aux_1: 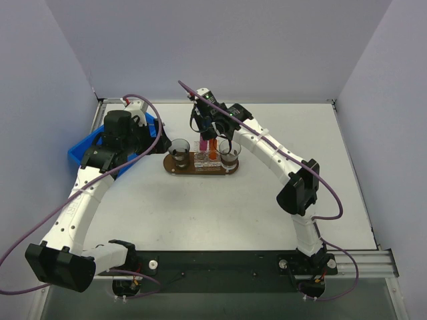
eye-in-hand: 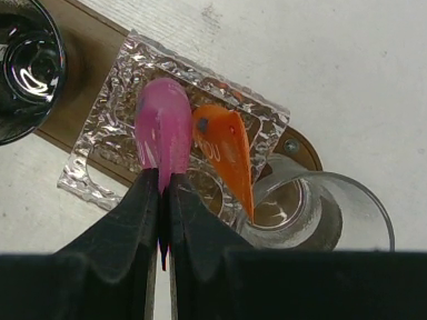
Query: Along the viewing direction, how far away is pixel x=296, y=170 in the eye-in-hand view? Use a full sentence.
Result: In camera coordinates, pixel x=296, y=170 in the eye-in-hand view has a depth of 9.9 inches.
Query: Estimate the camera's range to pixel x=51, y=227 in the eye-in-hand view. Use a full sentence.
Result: Looking through the camera, pixel x=51, y=227 in the eye-in-hand view is about 13.9 inches away.
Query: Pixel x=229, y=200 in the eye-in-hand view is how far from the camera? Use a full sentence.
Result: Pixel x=229, y=200 in the eye-in-hand view sits 9.9 inches from the camera.
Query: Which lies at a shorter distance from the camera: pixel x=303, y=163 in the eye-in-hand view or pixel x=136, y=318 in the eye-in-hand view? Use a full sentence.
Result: Checking pixel x=303, y=163 in the eye-in-hand view against pixel x=136, y=318 in the eye-in-hand view, the one with less depth is pixel x=136, y=318 in the eye-in-hand view.
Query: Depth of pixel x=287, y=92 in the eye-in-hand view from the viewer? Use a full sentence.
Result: The camera is separated from pixel x=287, y=92 in the eye-in-hand view by 13.9 inches.
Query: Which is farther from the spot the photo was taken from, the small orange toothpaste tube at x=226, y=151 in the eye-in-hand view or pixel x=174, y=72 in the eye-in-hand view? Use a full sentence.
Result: Between the small orange toothpaste tube at x=226, y=151 in the eye-in-hand view and pixel x=174, y=72 in the eye-in-hand view, the one lying at greater depth is pixel x=174, y=72 in the eye-in-hand view.
